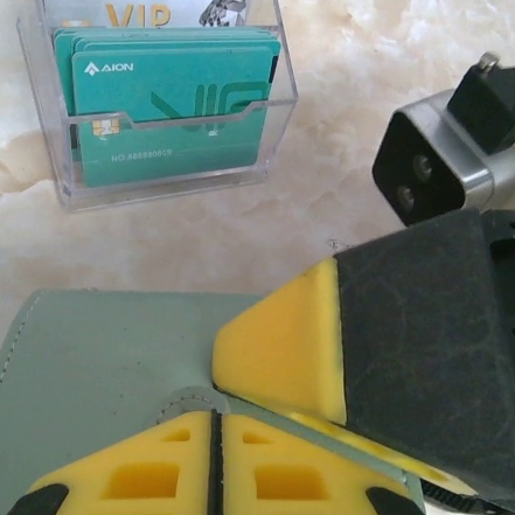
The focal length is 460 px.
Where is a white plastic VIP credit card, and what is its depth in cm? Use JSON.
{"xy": [71, 6], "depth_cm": 17.1}
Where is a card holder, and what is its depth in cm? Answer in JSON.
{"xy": [116, 155], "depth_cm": 19.4}
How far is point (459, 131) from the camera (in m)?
0.140
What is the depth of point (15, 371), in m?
0.115
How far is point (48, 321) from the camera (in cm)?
12.2
